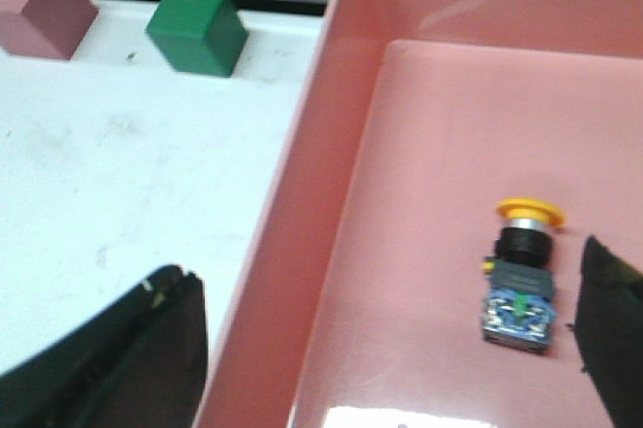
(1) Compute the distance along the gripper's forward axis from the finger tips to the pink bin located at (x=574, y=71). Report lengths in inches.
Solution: About 11.9 inches along the axis.
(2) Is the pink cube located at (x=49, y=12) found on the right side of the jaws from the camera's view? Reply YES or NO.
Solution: NO
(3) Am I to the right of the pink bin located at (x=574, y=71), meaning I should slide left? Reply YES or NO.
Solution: NO
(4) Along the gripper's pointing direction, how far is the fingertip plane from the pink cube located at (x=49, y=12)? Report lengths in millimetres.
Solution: The pink cube located at (x=49, y=12) is 357 millimetres ahead.
